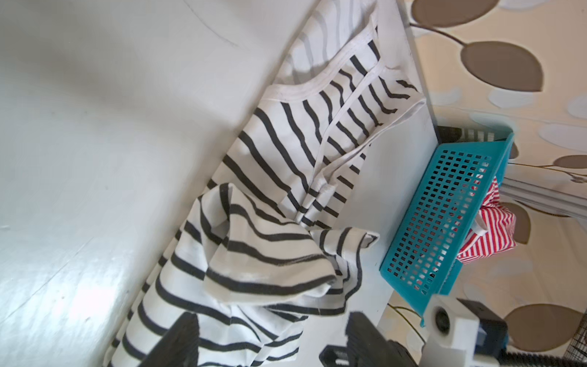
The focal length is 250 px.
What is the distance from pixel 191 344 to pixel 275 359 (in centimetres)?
19.8

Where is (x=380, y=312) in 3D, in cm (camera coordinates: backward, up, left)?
(-65.0, -31.3, -22.1)

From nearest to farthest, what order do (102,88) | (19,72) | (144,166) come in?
(19,72) < (102,88) < (144,166)

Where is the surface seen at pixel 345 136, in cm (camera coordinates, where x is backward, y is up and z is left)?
(-27.3, 4.7, -5.6)

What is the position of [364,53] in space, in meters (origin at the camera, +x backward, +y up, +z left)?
(-0.246, 0.118, -0.068)

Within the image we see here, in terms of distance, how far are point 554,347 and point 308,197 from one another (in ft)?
2.27

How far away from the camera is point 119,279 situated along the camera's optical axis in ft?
0.47

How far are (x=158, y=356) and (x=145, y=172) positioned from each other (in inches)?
3.84

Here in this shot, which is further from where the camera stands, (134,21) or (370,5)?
(370,5)

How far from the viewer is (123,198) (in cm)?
13.0

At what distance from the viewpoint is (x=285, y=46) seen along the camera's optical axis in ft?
0.58

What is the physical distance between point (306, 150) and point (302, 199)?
0.04 m

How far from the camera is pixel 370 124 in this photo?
0.982 ft

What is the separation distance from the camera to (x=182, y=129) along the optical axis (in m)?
0.14

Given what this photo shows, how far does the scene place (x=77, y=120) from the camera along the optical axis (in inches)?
4.15

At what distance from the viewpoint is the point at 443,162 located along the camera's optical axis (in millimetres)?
498

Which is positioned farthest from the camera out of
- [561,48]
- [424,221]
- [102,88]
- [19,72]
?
[424,221]

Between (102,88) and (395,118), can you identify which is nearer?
(102,88)

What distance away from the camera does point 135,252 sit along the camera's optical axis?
0.14 meters

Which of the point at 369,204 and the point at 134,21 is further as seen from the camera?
the point at 369,204

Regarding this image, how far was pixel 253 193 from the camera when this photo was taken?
0.613 ft

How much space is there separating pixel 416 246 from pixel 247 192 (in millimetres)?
413

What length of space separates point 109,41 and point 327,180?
205 mm
